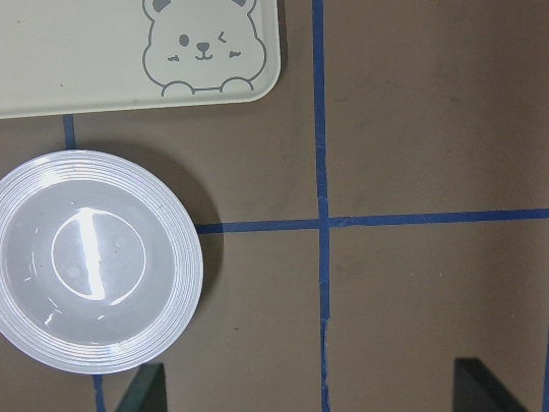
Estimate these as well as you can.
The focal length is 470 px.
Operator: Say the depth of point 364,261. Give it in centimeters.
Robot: about 48.0 cm
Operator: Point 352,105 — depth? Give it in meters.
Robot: about 0.449 m
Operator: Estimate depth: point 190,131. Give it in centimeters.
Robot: about 45.4 cm
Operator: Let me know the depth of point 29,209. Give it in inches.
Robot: about 17.7 in
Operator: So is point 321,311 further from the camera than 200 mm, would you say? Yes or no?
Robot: yes
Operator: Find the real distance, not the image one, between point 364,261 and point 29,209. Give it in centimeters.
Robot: about 33.2 cm
